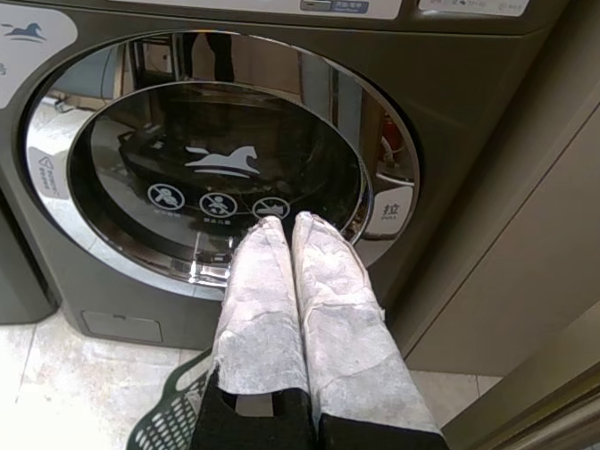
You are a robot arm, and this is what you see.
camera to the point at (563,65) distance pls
about 66.1 cm
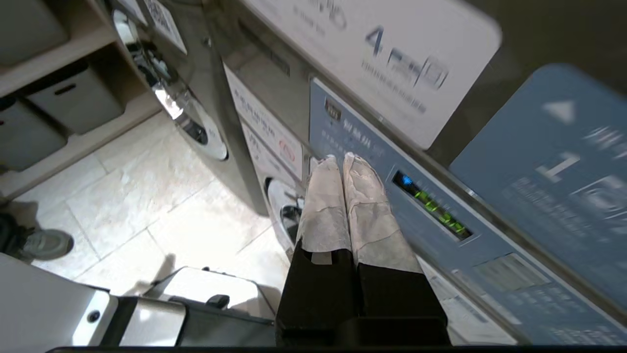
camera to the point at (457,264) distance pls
about 26.8 cm
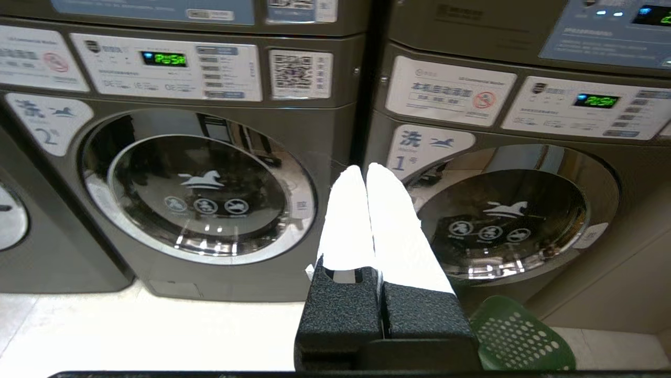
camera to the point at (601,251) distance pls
about 94.7 cm
